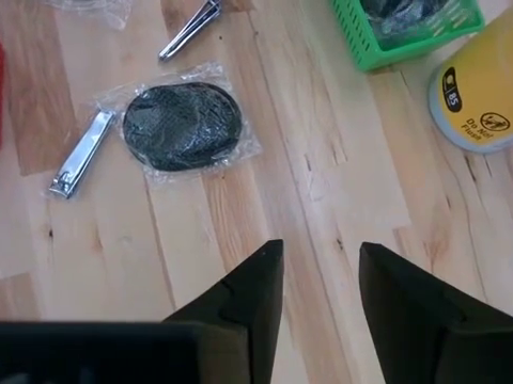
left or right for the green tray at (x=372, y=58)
right
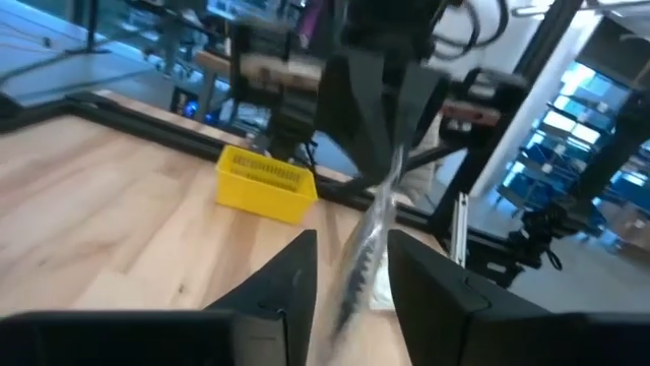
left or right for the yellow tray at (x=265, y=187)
left
